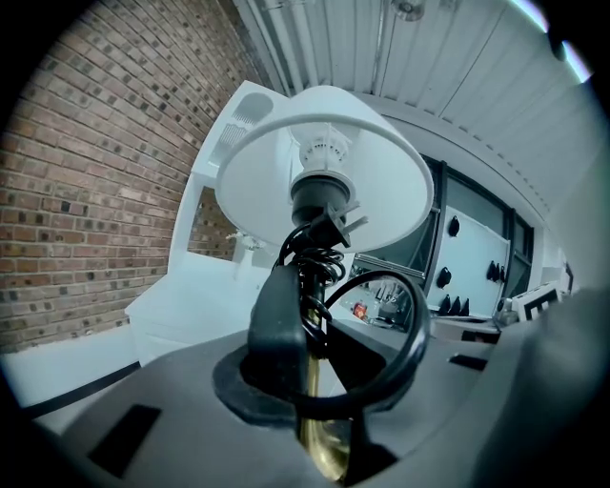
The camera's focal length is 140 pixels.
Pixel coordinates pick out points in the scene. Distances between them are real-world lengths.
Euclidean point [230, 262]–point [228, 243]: 50.2 centimeters
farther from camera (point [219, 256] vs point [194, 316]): point [219, 256]
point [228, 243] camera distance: 125.8 centimeters
